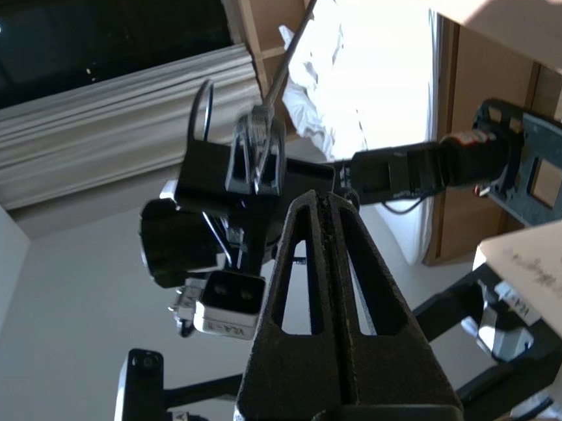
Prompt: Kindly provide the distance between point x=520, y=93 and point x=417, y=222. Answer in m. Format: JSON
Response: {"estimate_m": 0.6}

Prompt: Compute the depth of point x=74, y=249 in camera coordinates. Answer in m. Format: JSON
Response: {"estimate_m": 2.7}

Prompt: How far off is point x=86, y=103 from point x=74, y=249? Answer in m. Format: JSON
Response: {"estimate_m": 0.9}

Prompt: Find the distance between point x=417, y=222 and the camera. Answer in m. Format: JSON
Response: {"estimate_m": 1.8}

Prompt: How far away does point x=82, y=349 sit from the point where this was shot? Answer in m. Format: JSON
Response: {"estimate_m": 2.1}

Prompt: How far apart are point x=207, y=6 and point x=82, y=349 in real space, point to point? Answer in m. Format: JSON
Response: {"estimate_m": 2.0}

